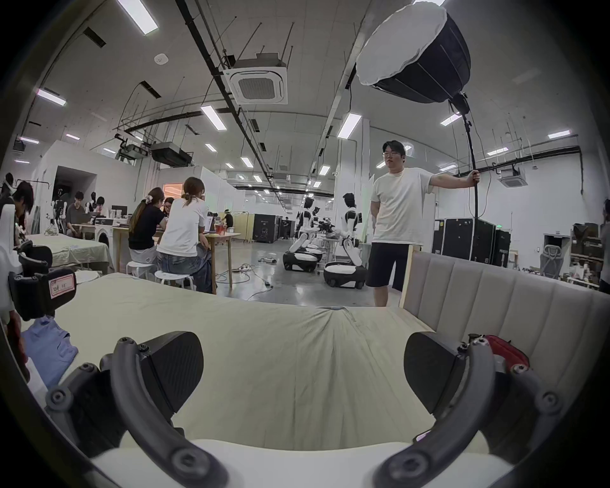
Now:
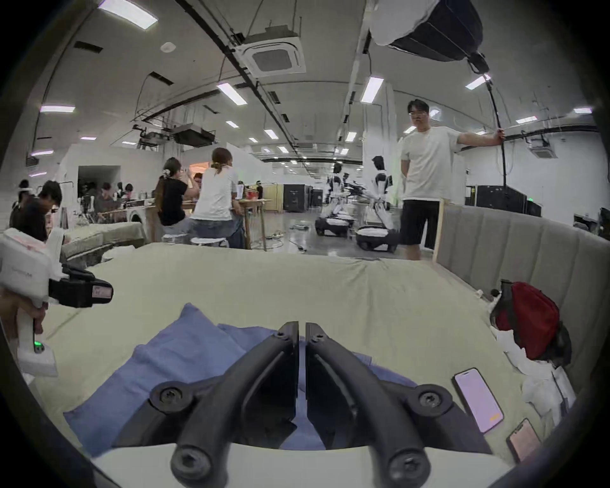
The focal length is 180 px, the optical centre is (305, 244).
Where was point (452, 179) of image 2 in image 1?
[422, 220]
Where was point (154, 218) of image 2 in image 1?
[121, 240]
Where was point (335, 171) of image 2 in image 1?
[306, 205]
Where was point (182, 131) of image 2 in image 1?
[161, 149]
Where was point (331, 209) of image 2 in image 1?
[300, 244]
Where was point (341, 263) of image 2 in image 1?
[306, 314]
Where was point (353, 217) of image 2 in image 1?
[322, 250]
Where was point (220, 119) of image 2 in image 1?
[199, 141]
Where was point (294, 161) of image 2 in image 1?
[267, 190]
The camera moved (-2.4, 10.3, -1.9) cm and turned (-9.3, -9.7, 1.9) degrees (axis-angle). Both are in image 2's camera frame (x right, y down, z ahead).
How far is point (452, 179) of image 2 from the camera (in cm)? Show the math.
Match in image 1: (422, 220)
Lens distortion: too large to triangulate
Estimated depth: about 102.4 cm
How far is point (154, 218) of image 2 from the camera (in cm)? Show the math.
Match in image 1: (121, 240)
Lens distortion: too large to triangulate
Estimated depth: about 192.6 cm
